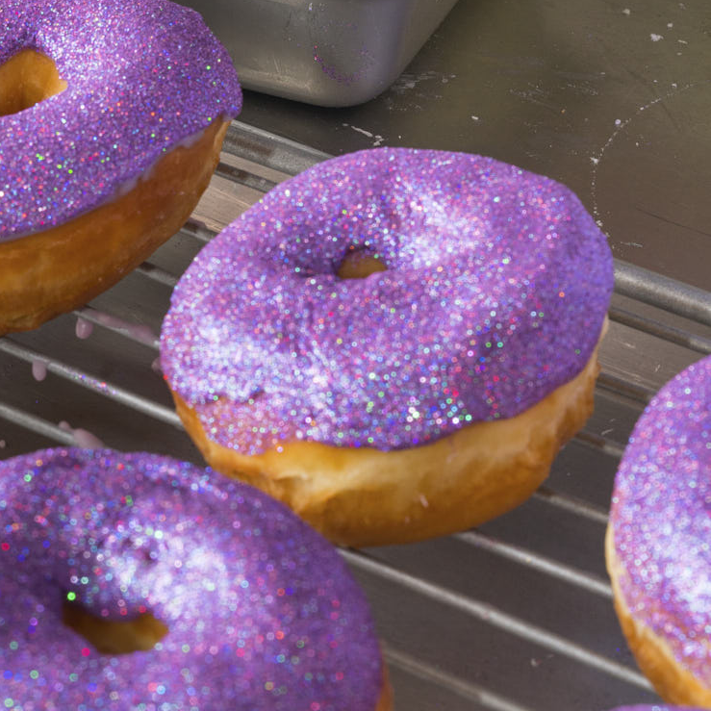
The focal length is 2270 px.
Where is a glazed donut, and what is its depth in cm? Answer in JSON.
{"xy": [392, 342], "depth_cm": 48.4}
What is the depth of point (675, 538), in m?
0.460
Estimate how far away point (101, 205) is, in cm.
52.8
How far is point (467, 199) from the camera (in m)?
0.513
